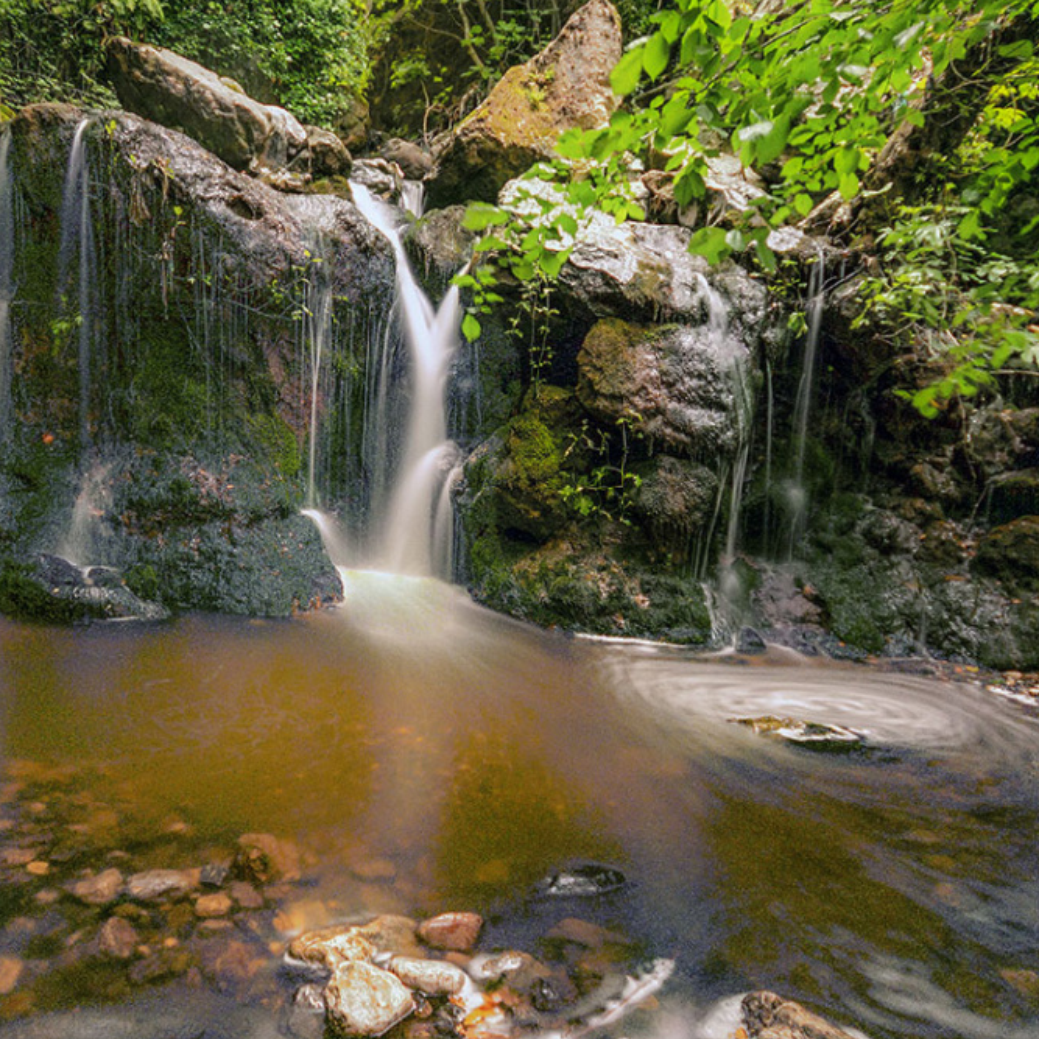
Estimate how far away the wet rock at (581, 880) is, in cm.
225.5
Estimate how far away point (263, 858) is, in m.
2.193
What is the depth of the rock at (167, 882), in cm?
201.2
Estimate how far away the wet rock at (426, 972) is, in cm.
174.6
